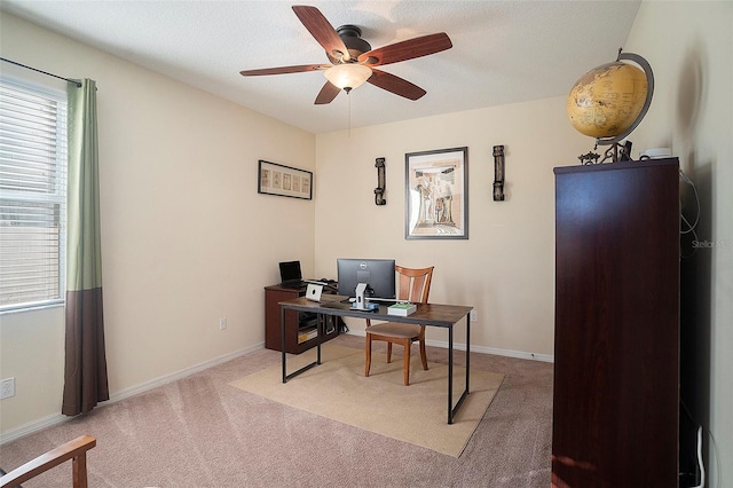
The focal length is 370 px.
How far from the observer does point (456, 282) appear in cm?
409

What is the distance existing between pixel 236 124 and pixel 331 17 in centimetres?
191

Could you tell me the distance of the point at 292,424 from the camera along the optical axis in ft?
8.05

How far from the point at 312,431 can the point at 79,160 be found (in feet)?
7.72

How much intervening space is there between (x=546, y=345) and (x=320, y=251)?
289 centimetres

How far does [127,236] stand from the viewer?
2.88 meters

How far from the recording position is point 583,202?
1.45m

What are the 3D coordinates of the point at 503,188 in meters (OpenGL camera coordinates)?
(1.42, 0.58, -3.84)

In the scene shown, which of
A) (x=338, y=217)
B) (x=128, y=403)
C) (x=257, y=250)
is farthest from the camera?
(x=338, y=217)

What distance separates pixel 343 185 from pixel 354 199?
0.87 feet

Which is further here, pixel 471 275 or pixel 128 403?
pixel 471 275

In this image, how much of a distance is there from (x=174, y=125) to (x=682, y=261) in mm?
3620

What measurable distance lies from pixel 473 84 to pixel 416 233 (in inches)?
66.2

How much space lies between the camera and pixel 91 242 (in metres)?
2.53

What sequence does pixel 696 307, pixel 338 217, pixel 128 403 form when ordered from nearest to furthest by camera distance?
pixel 696 307 → pixel 128 403 → pixel 338 217

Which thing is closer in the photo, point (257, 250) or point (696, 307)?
point (696, 307)

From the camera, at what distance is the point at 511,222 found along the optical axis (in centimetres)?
382

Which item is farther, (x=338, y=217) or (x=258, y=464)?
(x=338, y=217)

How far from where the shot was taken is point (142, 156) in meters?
2.98

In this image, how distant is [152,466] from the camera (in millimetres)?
2016

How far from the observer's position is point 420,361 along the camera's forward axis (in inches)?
144

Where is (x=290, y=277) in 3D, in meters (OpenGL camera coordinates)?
(-0.90, -0.40, -4.38)

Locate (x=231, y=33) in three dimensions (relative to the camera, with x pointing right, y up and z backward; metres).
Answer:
(-0.89, 1.40, -2.46)
